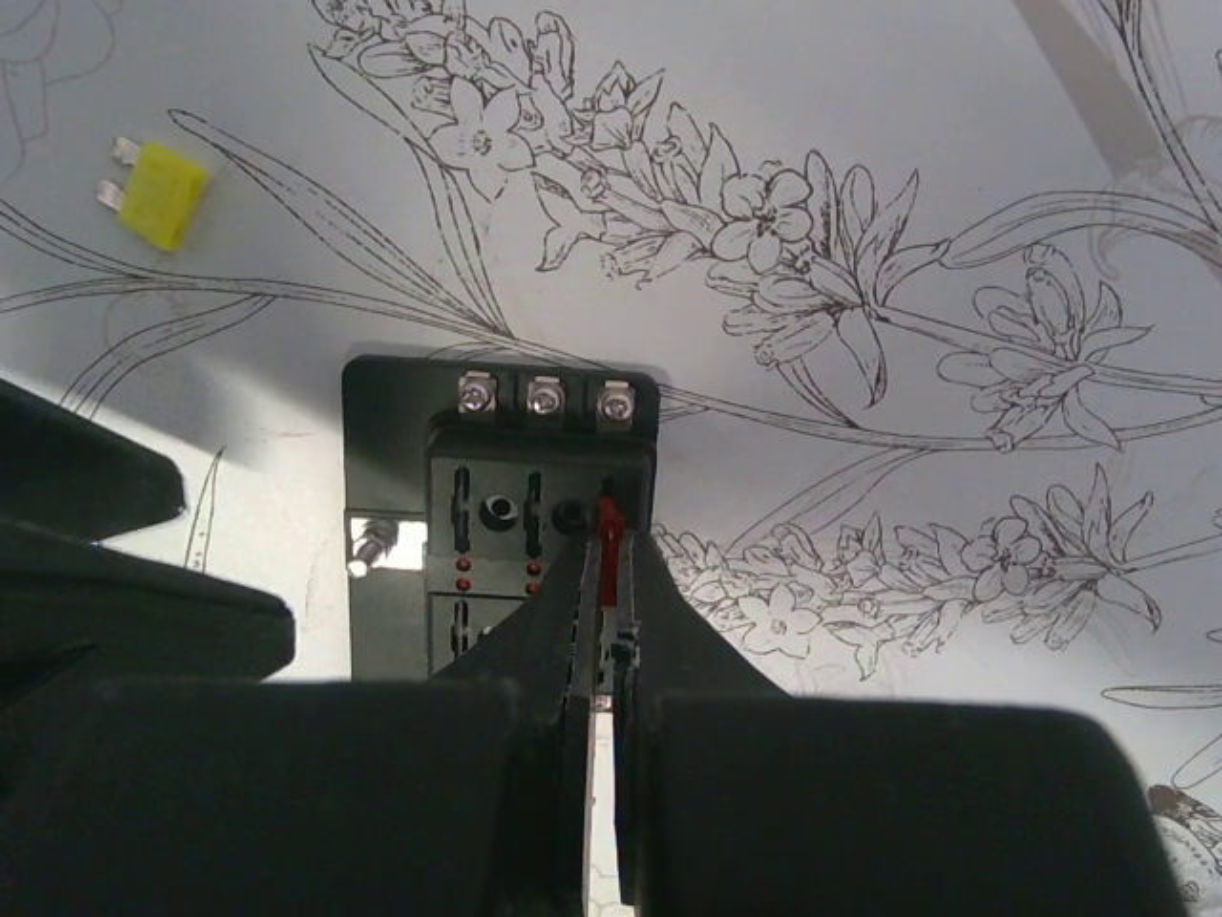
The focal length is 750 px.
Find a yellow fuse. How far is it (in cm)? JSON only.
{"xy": [159, 201], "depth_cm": 15.7}
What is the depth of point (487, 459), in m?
0.155
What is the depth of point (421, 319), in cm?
16.6
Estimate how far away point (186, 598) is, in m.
0.110
